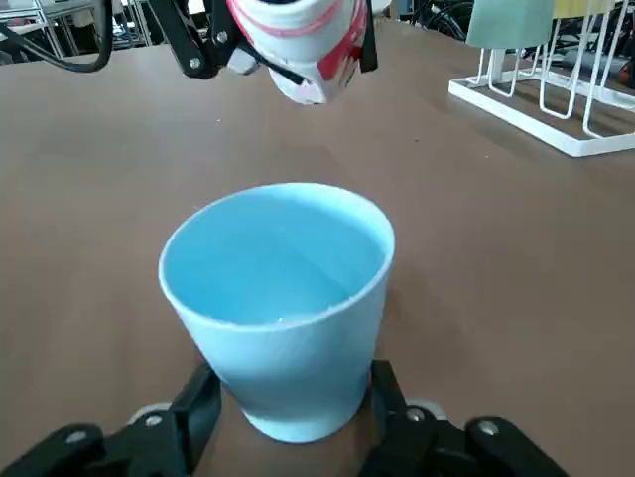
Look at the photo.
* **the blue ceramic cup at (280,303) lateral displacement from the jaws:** 1.0 centimeters to the left
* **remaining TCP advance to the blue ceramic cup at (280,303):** 2.7 centimeters
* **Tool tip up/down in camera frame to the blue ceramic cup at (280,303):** Up
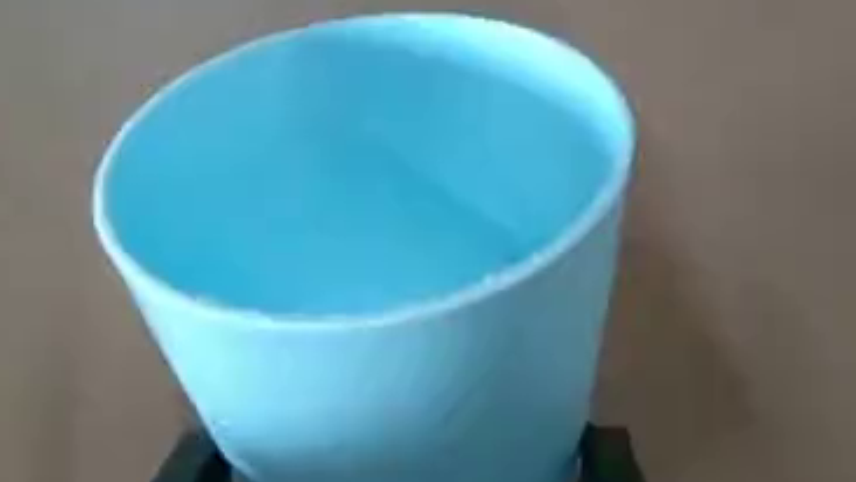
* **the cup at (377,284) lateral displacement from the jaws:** 0.8 centimeters to the left
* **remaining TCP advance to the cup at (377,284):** 2.5 centimeters
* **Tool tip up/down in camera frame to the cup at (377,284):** Up
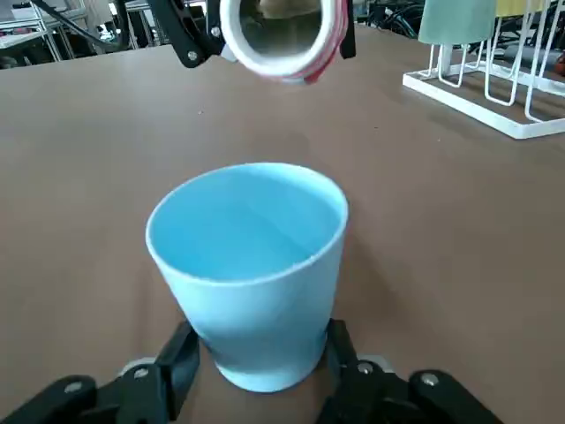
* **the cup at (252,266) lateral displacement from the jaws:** 0.8 centimeters to the left
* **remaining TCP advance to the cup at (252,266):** 2.7 centimeters
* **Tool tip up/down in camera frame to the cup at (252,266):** Up
